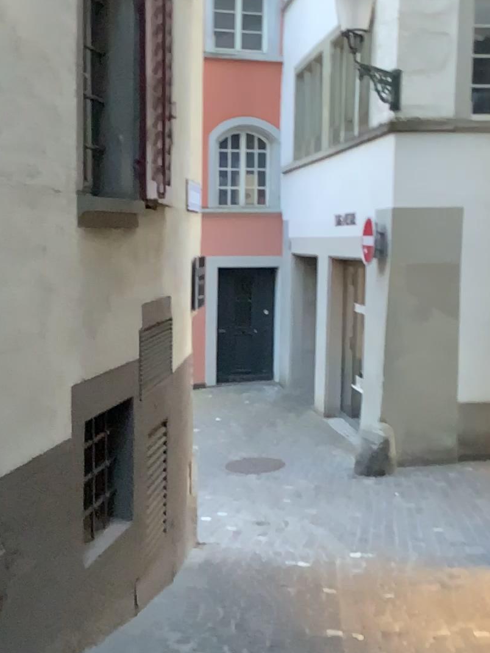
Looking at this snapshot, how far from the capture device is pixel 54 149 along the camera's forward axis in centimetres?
389

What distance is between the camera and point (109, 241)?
477 cm

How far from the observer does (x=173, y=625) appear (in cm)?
495

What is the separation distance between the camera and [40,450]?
3875 millimetres

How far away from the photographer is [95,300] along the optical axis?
183 inches

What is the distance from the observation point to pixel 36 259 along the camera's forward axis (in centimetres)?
369
